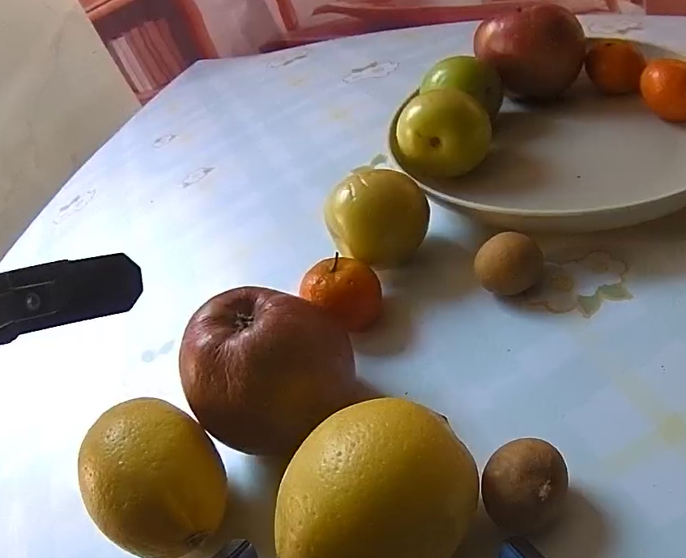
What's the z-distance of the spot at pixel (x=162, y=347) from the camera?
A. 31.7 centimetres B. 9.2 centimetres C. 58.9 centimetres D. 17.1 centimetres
A
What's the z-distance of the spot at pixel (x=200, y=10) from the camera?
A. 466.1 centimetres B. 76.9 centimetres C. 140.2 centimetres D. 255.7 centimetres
B
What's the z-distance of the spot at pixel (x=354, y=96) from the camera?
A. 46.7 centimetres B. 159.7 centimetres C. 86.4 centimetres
A
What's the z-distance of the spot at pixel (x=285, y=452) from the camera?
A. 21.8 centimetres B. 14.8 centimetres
A
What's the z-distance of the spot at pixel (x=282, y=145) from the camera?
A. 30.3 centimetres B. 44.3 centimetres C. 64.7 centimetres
B
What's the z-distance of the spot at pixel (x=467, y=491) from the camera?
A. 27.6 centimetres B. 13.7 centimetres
B
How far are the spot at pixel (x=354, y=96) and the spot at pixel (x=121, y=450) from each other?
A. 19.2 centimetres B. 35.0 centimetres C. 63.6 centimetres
B
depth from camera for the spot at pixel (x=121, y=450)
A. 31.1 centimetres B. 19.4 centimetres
B
